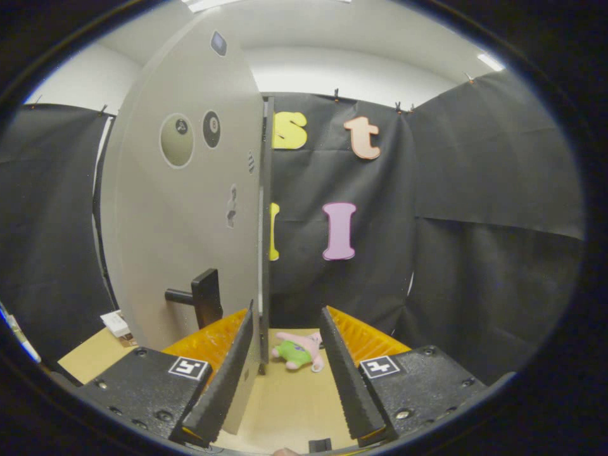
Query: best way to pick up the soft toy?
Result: Gentle pinch around its body
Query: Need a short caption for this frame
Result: Gripper beside an open door, letters on black backdrop
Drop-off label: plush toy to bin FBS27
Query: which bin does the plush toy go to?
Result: FBS27
Query: depth of the surface at (x=385, y=328)
Measure in cm. Leave out the unit.
Result: 110.8
Query: How far is the surface at (x=353, y=282) to the small white box at pixel (x=116, y=323) (cm)? Leave out the unit.
Result: 116.0
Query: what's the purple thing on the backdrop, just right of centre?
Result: A letter I cutout
